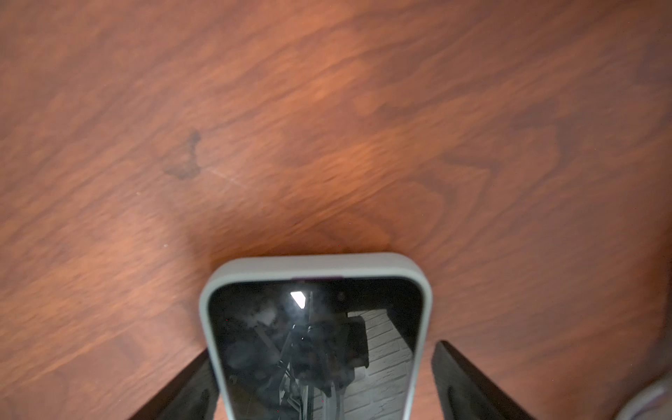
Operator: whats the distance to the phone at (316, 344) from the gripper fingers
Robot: It measures 1.7 cm.
